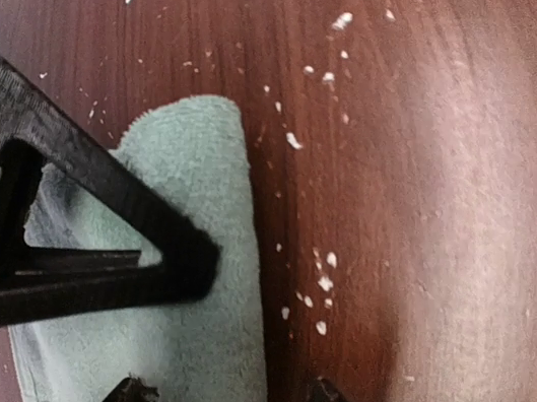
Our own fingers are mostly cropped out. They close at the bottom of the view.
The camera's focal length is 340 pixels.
**Question:** What planar move lines the claw up with the mint green towel at pixel (199, 351), no forward motion, in centimetres?
**Answer:** left 0.8; up 1.0

**Question:** Determine the axial distance between the fingertips and the mint green towel at pixel (199, 351). Give it in centimetres. Just the number.
**Answer:** 1.0

